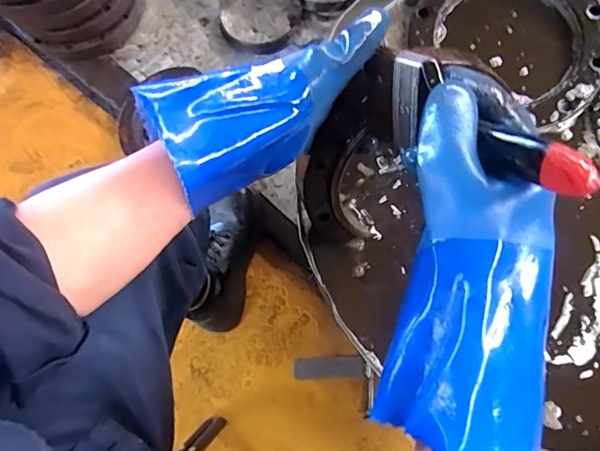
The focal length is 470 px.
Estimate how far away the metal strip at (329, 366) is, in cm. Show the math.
Opposite edges: (293, 368), (366, 367)
True span ≈ 12.7 cm
Span in pixels = √((366 - 293)² + (368 - 367)²) = 73 px
Distance from the camera = focal length · true span / span in pixels = 470 · 12.7 / 73 = 81.8 cm
